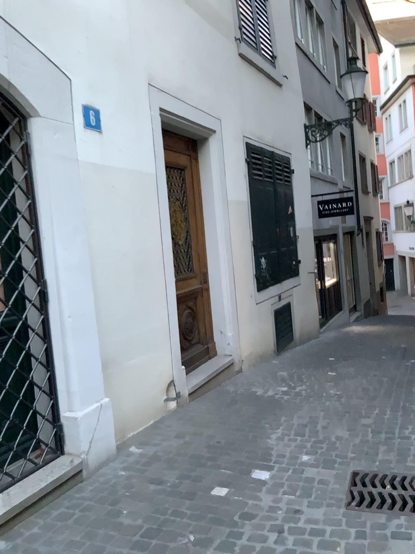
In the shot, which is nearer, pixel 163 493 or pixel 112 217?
pixel 163 493

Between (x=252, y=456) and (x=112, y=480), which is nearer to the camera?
(x=112, y=480)

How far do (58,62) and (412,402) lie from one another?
3760 mm

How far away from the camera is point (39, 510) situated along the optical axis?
281 cm

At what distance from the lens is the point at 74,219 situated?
10.8 feet

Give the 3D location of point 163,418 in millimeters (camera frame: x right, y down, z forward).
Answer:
(-370, 1195, 4264)

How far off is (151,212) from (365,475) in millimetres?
2576

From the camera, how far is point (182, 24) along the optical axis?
4.81m

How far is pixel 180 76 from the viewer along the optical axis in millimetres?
4741

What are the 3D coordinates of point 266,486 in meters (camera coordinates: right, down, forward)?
(0.35, 1.23, 2.98)

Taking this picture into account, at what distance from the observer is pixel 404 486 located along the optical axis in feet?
9.55

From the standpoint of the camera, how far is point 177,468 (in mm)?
3275

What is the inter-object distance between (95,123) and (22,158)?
65cm

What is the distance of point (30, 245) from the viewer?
3194 millimetres

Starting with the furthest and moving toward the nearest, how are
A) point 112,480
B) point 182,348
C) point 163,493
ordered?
1. point 182,348
2. point 112,480
3. point 163,493

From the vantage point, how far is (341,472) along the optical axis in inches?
123

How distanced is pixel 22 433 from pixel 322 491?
178 centimetres

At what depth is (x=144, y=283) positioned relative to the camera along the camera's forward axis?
4152 mm

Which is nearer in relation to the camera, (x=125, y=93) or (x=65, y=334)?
(x=65, y=334)

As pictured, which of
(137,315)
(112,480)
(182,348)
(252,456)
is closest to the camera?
(112,480)

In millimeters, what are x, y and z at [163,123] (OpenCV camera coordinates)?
(-410, -1433, 4654)

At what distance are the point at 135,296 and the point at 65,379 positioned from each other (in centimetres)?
97

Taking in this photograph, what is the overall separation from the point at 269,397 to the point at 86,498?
2.22 metres
